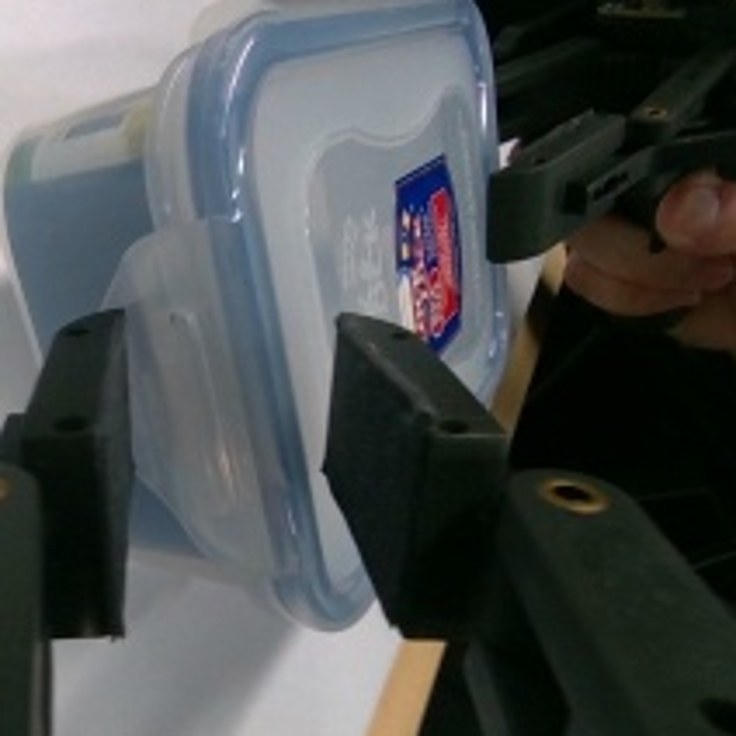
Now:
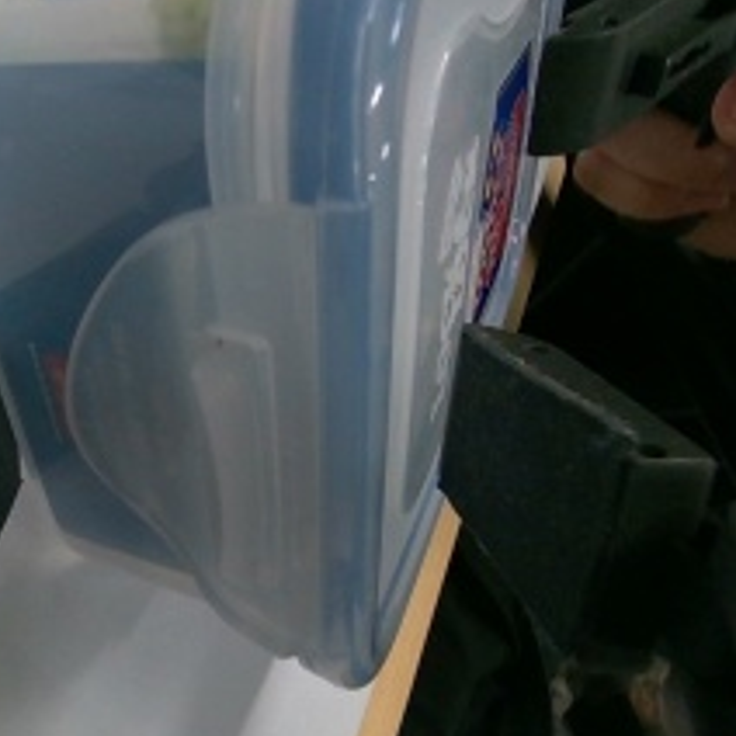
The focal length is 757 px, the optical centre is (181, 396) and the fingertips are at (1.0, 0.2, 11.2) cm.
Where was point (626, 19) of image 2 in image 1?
[552, 158]
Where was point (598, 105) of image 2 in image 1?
[542, 222]
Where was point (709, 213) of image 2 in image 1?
[689, 309]
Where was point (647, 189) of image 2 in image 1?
[626, 288]
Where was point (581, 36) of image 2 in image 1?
[516, 172]
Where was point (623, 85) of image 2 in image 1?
[558, 206]
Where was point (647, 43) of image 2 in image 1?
[572, 175]
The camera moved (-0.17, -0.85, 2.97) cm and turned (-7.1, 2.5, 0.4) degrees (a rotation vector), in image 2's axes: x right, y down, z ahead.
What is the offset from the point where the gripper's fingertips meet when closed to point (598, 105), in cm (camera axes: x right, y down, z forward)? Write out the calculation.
Match in image 1: (542, 222)
Lens distortion: small
Without the rotation = (542, 222) rotated by (7.1, -2.5, -0.4) degrees = (513, 122)
Shift in x = 513 - 598 = -85 px
Pixels from centre = 513 - 181 = 332 px
Depth = (focal length * move right - pixels from centre * move ahead) / shift = (757 * (-0.17) - 332 * 2.97) / (-85) = (-128.69 - 986.04) / (-85) = -1114.73 / (-85) = 13.1 cm
Right of the camera = (x - centre x) * depth / focal length = (598 - 181) * 13.1 / 757 = 7.2 cm
Down from the camera = (y - centre y) * depth / focal length = (105 - 396) * 13.1 / 757 = -5.0 cm
Offset = (right, down, depth) - fingertips = (7.2, -5.0, 13.1) - (1.0, 0.2, 11.2) = (6.2, -5.2, 1.9) cm
Between the fingers? no
